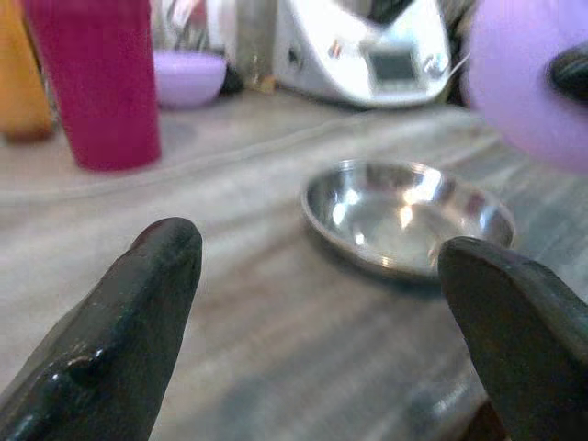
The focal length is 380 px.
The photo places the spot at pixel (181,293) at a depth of 8.4 centimeters.
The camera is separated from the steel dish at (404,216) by 30.2 centimeters.
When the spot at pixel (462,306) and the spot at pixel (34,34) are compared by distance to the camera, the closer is the spot at pixel (462,306).
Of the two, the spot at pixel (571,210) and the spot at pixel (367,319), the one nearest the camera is the spot at pixel (367,319).
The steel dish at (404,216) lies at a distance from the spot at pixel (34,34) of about 32.7 centimeters.
